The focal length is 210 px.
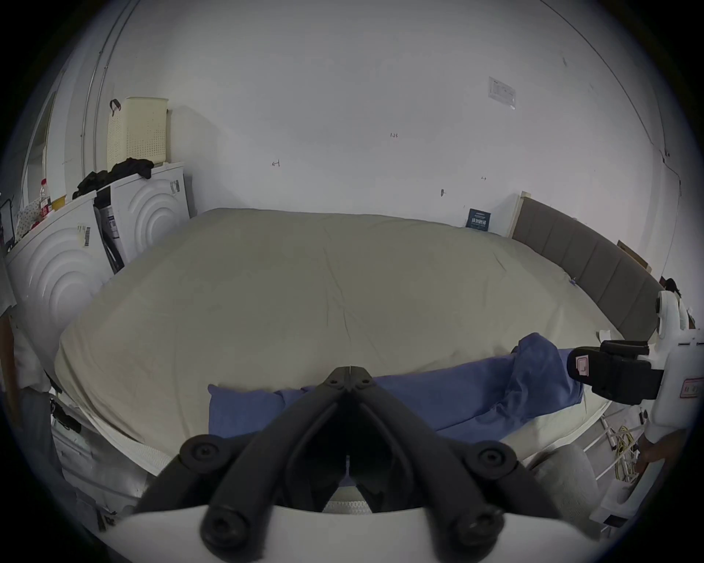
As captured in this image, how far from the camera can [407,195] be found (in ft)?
3.66

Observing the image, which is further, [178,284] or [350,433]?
[178,284]

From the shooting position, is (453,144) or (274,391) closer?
(274,391)

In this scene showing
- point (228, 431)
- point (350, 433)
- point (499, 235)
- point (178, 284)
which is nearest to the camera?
point (350, 433)

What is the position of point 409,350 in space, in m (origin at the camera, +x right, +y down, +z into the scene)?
(0.103, 0.122, 0.354)

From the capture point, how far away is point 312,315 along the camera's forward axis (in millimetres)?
410

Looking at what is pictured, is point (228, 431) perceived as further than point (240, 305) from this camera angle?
No

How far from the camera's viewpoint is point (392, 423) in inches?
2.46

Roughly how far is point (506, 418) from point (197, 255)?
0.89 meters

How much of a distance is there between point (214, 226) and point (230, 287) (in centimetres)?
56.3

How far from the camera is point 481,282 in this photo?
58.1 cm

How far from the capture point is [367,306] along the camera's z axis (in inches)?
17.61

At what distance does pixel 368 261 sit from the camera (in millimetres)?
621

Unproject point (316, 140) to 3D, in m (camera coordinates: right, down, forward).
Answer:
(-0.193, -0.764, 0.942)

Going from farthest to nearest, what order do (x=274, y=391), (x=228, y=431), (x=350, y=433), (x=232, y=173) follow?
(x=232, y=173), (x=274, y=391), (x=228, y=431), (x=350, y=433)

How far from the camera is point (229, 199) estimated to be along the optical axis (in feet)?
3.60

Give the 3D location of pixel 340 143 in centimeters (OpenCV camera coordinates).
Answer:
(-6.3, -74.4, 95.5)

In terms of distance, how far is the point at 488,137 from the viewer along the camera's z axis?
0.88m

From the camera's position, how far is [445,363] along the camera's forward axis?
0.33 m

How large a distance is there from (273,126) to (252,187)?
1.263 ft

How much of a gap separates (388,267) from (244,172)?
1.05 metres

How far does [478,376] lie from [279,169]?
1.25m

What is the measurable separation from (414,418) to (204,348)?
1.252 ft
